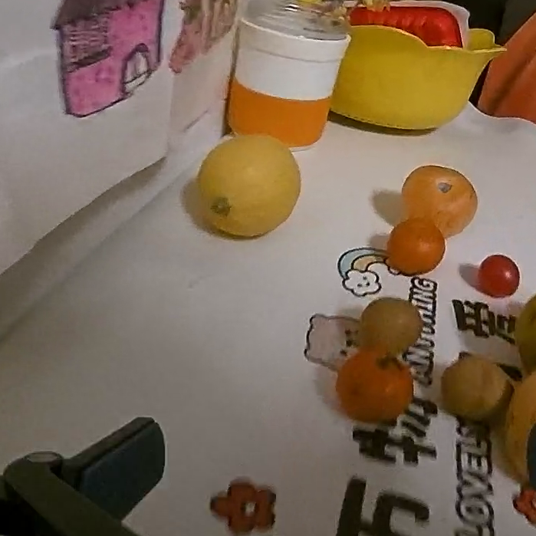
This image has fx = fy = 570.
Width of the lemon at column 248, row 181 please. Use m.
Somewhere near 0.055m.
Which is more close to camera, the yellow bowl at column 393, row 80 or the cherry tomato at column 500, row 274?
The cherry tomato.
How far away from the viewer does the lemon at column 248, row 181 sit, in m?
It's about 0.285m away.
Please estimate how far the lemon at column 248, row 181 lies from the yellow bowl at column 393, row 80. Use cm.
roughly 22.4cm
